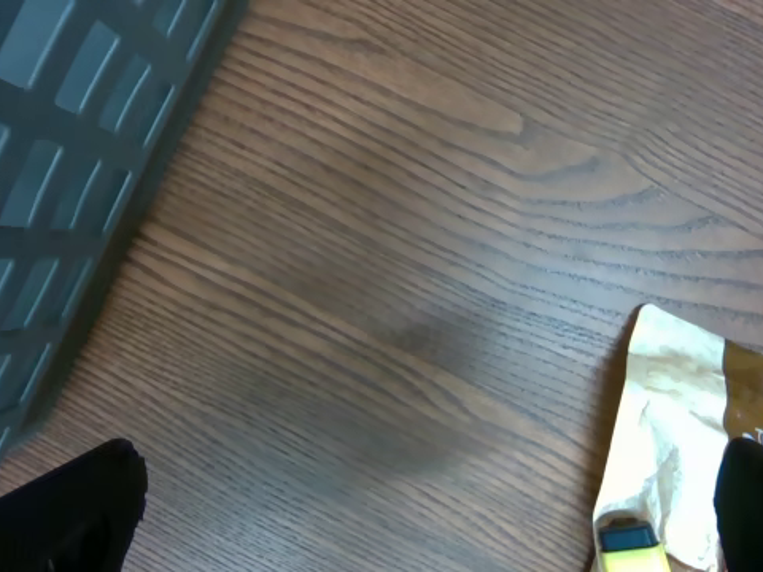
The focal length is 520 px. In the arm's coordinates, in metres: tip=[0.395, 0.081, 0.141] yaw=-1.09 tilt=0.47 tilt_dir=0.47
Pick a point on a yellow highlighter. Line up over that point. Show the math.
Yellow highlighter: pixel (631, 547)
Where the gripper would land: (415, 364)
Error right in the image ≈ 0.089 m
Error up in the image ≈ -0.070 m
Image right, in the arm's axes = (cos(yaw), sin(yaw)) = (cos(-1.09), sin(-1.09)) = (0.462, -0.887)
Image up, in the arm's axes = (-sin(yaw), cos(yaw)) = (0.887, 0.462)
Move = error right * image right + error up * image up = 0.089 * (0.462, -0.887) + (-0.070) * (0.887, 0.462) = (-0.021, -0.111) m
Goal = tip + move = (0.395, 0.081) + (-0.021, -0.111) = (0.374, -0.030) m
Distance to move = sqrt((-0.021)^2 + (-0.111)^2) = 0.113 m
Lined up before the move (within 0.02 m)? 0.113 >= 0.02, so no
